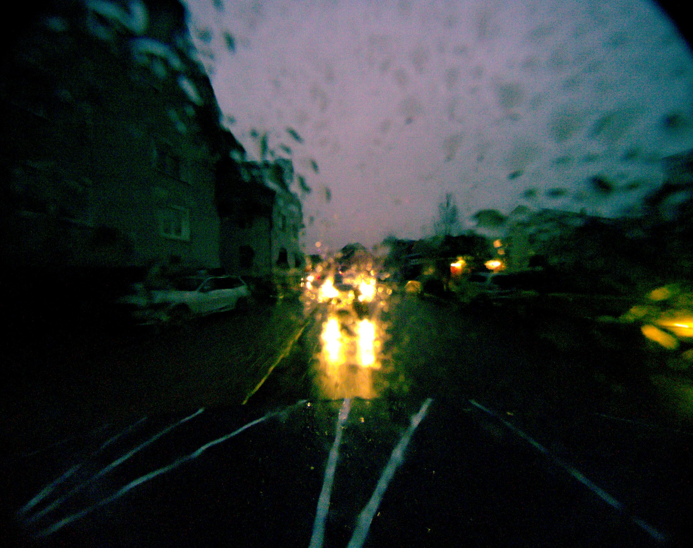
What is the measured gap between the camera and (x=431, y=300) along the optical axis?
49.5ft

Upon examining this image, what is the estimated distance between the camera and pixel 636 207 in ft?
29.4

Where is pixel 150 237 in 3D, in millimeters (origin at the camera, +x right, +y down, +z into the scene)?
(-6599, -1312, 8140)

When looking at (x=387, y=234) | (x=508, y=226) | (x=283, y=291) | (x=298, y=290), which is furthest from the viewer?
(x=508, y=226)

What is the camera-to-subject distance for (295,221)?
23.0 m

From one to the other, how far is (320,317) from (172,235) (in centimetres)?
637

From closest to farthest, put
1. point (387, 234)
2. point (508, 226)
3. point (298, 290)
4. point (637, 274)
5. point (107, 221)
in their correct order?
1. point (107, 221)
2. point (637, 274)
3. point (298, 290)
4. point (387, 234)
5. point (508, 226)

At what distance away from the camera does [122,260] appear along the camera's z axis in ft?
23.7

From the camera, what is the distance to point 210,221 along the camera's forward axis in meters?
10.8

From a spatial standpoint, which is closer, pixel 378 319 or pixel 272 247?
pixel 378 319

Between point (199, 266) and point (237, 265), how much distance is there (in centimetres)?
738

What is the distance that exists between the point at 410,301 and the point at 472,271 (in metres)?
7.03

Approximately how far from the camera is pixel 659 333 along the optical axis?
14.1 ft

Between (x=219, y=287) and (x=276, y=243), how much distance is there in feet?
32.3

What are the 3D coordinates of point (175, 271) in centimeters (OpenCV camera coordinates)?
(-638, -18, 903)

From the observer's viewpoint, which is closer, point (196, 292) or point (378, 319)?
point (196, 292)

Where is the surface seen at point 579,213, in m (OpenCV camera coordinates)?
(33.75, -9.14, 35.45)

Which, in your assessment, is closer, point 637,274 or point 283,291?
point 637,274

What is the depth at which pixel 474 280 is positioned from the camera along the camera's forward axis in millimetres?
11250

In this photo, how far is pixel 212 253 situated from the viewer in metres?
11.0

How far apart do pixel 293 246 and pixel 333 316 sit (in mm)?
13615

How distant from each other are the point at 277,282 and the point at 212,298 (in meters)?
9.88

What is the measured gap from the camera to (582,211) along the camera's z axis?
34462mm
